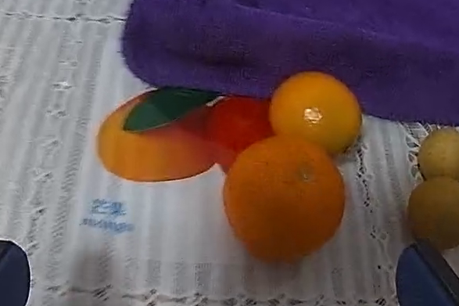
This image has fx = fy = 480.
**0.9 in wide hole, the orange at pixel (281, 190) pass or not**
No

